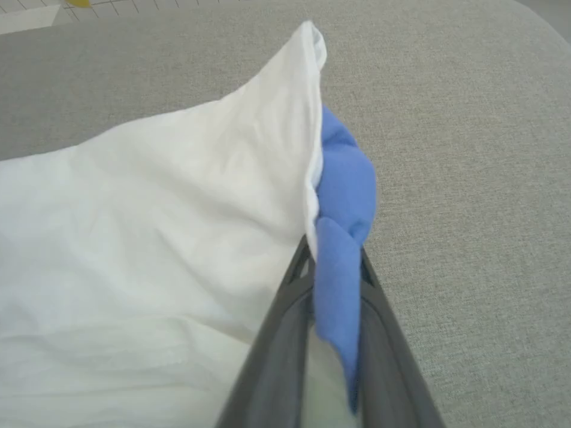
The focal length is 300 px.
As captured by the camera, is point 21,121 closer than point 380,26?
Yes

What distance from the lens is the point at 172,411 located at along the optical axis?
0.14 metres

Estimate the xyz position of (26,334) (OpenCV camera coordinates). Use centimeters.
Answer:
(-13.2, 6.2, 15.9)

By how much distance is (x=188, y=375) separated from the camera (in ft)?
0.47

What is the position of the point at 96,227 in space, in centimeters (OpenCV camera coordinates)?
(-10.6, 0.7, 17.6)

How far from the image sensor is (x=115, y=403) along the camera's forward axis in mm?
142

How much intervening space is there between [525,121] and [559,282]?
12.6 centimetres

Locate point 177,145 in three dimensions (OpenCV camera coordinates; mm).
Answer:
(-62, -40, 178)

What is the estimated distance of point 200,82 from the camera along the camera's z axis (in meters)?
0.23

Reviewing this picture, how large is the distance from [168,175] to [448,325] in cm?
17.4

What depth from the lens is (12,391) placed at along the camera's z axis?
15.1 cm

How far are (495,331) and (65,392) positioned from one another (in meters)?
0.22

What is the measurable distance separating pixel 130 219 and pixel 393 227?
5.94 inches

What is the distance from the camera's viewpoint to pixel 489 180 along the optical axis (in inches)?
7.17

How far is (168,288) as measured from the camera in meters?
0.16

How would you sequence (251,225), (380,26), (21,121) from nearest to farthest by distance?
(251,225)
(21,121)
(380,26)

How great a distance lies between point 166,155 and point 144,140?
0.02 m

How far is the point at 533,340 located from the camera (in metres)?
0.14

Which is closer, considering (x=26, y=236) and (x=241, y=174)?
(x=241, y=174)

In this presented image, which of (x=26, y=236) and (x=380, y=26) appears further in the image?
(x=380, y=26)

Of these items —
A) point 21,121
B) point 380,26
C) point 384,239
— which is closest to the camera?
point 384,239

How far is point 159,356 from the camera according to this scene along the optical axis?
0.15 meters

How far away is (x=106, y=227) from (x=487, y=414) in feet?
0.72
